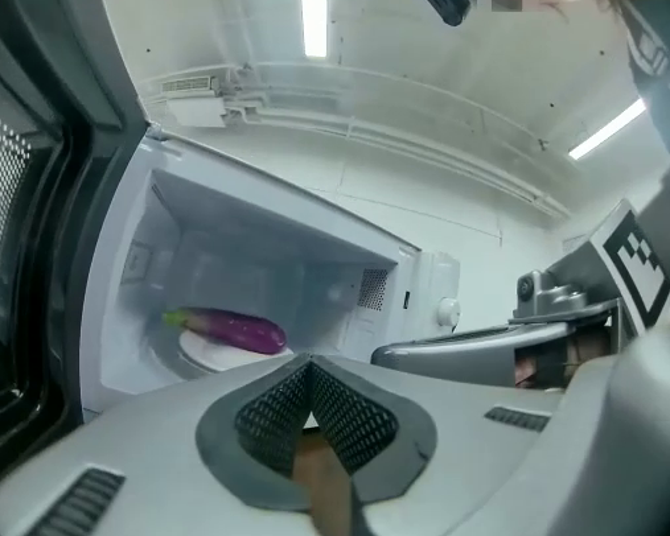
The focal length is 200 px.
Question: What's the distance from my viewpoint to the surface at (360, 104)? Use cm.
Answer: approximately 206.5 cm

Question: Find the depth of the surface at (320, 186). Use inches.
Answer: approximately 90.7 in

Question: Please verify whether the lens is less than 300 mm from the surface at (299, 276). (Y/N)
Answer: N

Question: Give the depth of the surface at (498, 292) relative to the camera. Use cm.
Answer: approximately 233.2 cm

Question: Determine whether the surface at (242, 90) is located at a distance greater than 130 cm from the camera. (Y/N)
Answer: Y

